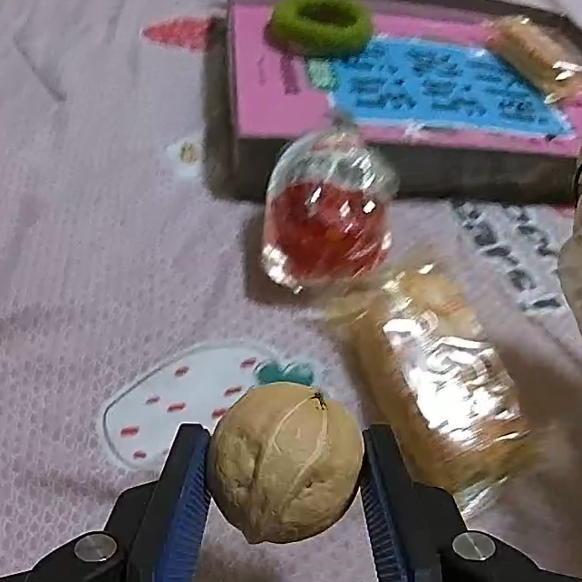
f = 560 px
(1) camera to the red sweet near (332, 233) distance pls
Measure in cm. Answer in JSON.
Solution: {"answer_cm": 21.2}
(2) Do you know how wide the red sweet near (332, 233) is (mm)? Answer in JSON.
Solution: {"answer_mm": 48}
